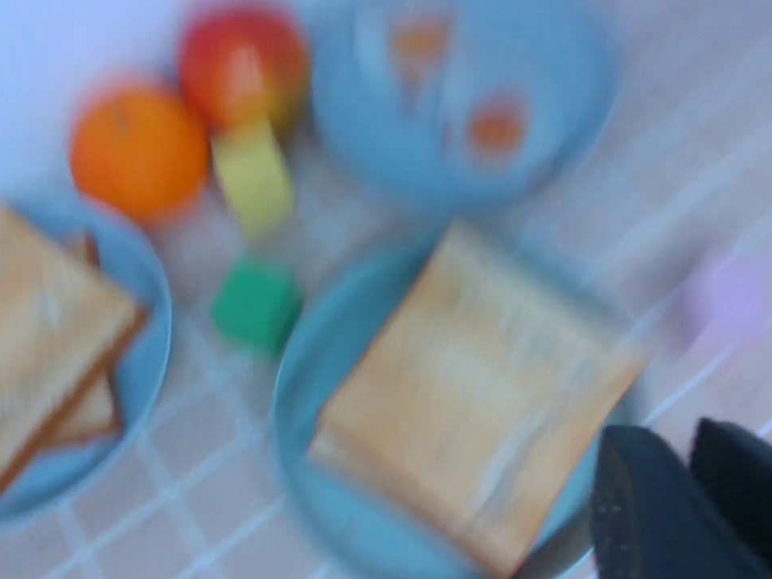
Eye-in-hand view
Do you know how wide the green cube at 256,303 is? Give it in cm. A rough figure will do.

4

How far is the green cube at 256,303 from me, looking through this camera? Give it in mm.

357

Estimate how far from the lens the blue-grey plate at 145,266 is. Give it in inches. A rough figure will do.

16

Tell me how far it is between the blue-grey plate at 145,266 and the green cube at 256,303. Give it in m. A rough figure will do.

0.08

